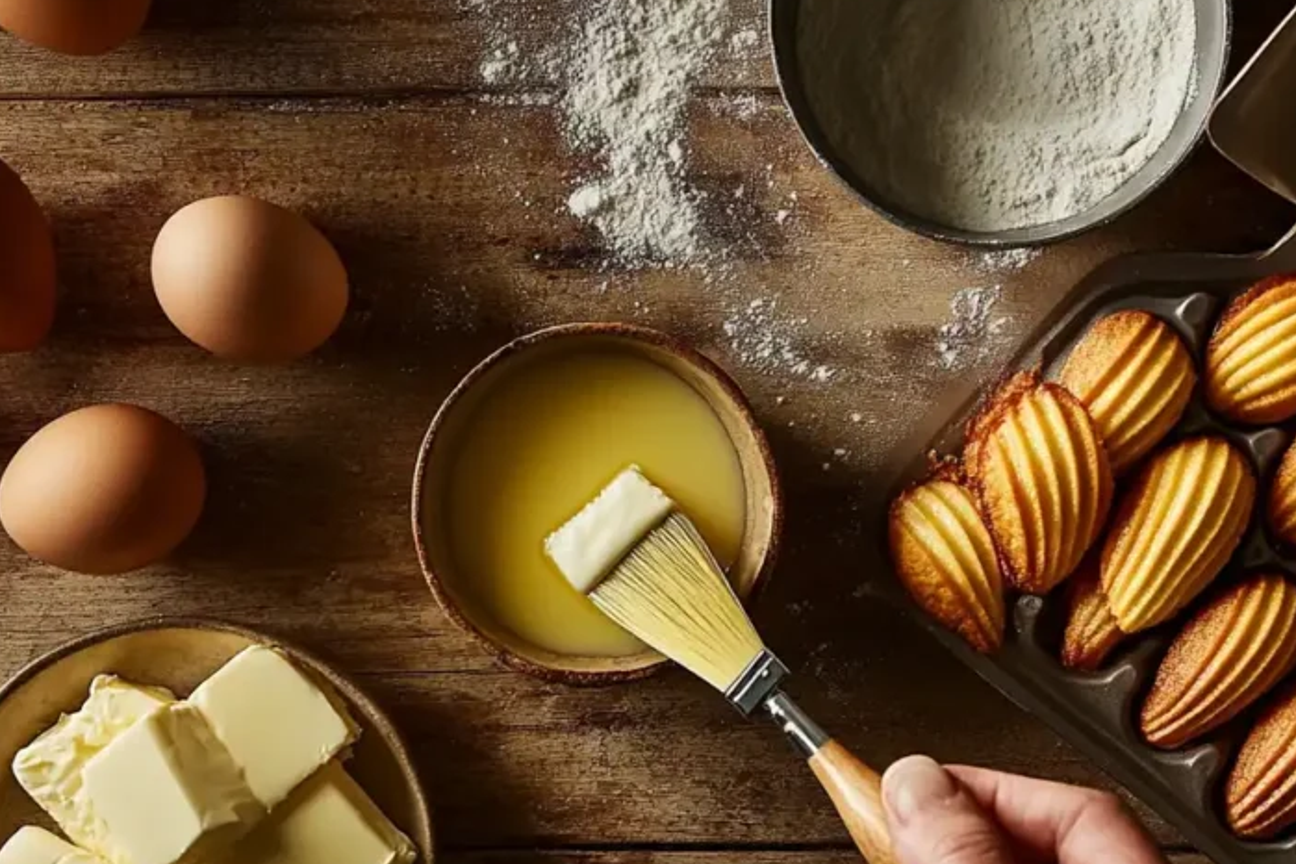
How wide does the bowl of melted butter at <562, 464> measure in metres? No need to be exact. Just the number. 0.10
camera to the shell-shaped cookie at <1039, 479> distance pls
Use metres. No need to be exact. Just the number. 0.69
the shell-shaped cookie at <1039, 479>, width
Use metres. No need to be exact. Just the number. 0.04
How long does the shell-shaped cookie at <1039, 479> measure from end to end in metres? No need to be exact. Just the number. 0.06
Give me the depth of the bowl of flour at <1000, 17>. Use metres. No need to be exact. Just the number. 0.72
